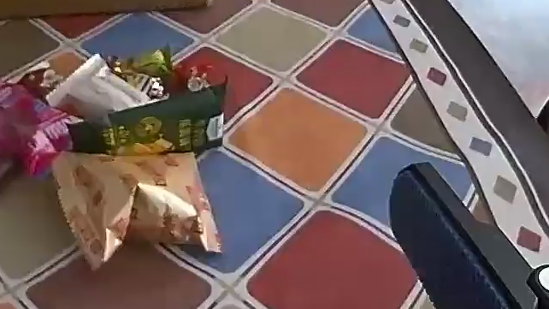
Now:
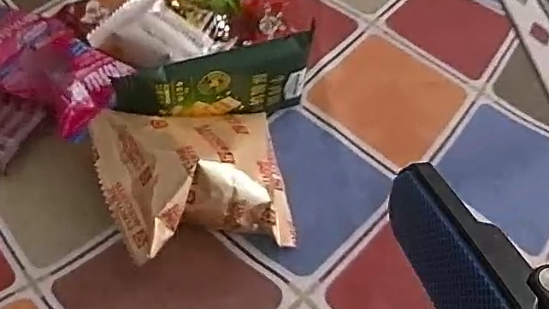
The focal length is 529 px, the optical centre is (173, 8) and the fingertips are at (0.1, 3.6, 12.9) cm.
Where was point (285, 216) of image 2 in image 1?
[211, 230]
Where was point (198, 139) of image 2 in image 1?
[138, 169]
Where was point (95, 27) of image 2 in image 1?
[52, 90]
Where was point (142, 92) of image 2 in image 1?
[92, 136]
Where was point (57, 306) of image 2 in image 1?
[31, 306]
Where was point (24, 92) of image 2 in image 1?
out of view
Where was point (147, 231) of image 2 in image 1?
[100, 240]
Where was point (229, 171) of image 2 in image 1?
[162, 192]
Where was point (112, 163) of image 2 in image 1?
[70, 190]
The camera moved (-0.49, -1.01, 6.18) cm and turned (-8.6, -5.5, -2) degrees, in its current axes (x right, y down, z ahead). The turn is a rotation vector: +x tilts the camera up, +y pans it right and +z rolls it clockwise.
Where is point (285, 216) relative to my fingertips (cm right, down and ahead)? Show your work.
In image 1: (211, 230)
Lens distortion: noticeable, but triangulation still works here
With the camera's turn undone = (211, 230) rotated by (8.6, 5.5, 2) degrees = (253, 145)
Parallax in y = 145 − 216 = -71 px
Pixels from centre = 145 − 8 = 137 px
Depth = (focal length × move down − pixels from centre × move ahead) ÷ parallax = (529 × (-1.01) − 137 × 6.18) ÷ (-71) = (-534.29 − 846.66) ÷ (-71) = -1380.95 ÷ (-71) = 19.4 cm
Right of the camera ≈ 4.4 cm
Down from the camera ≈ 8.2 cm
From the fingertips = (right, down, depth) − fingertips = (4.4, 8.2, 19.4) − (0.1, 3.6, 12.9) = (4.3, 4.6, 6.5) cm
Between the fingers? no
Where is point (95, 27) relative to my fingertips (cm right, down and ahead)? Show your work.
In image 1: (52, 90)
Lens distortion: too large to triangulate
Estimated depth ≈ 28.2 cm
Right of the camera = (x − centre x) × depth ÷ focal length = (95 − 173) × 28.2 ÷ 529 = -4.2 cm
Down from the camera = (y − centre y) × depth ÷ focal length = (27 − 8) × 28.2 ÷ 529 = 1.0 cm
From the fingertips = (right, down, depth) − fingertips = (-4.2, 1.0, 28.2) − (0.1, 3.6, 12.9) = (-4.3, -2.6, 15.3) cm
Between the fingers? no
